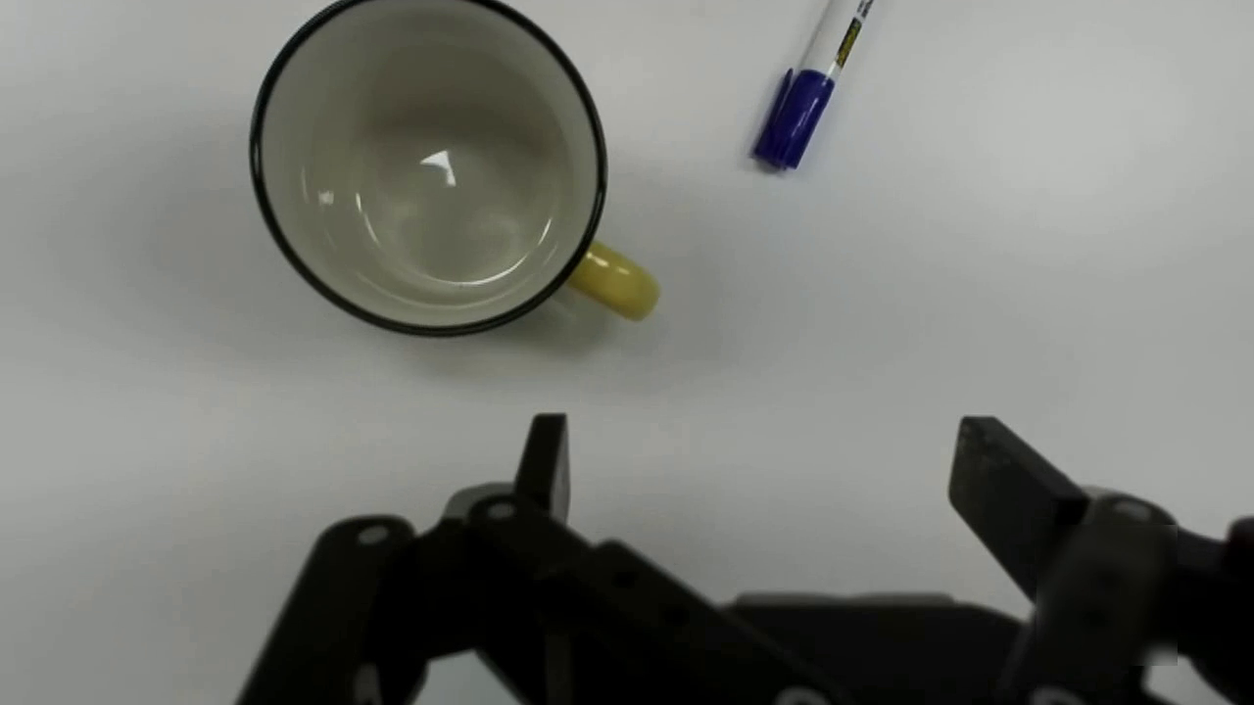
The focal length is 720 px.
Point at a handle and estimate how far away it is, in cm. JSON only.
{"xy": [617, 282], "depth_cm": 22.7}
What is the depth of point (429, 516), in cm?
29.3
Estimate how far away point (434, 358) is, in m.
0.288
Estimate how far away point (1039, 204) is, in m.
0.322
